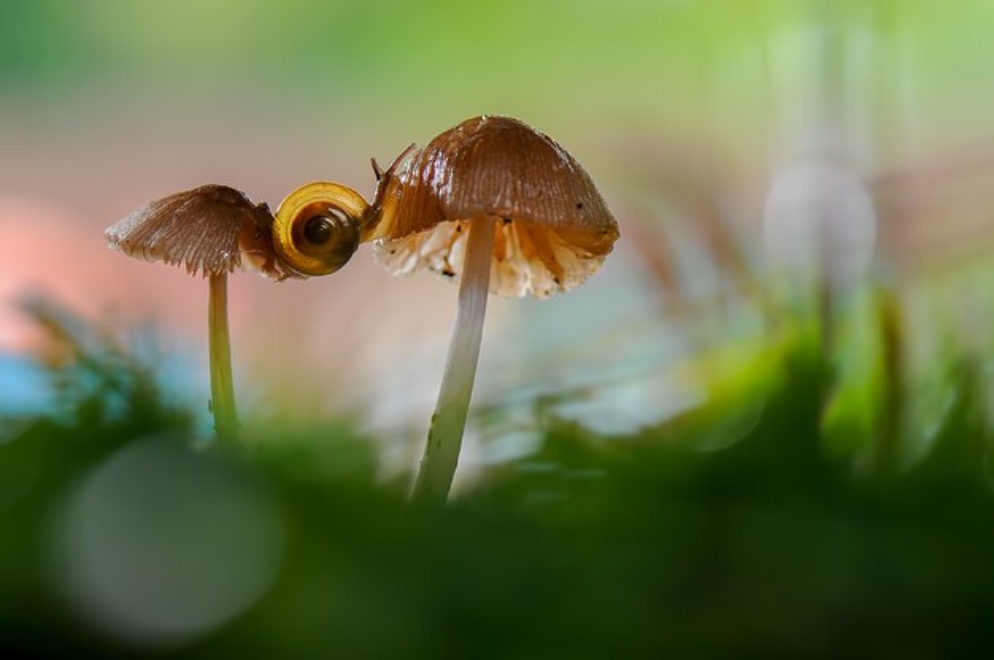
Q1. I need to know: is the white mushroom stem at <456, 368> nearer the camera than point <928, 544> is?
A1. no

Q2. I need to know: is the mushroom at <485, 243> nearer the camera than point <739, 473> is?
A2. no

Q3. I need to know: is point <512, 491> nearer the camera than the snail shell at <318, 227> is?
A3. yes

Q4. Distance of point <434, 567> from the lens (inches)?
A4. 2.7 in.

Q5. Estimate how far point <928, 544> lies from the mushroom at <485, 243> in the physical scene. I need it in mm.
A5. Around 71 mm.

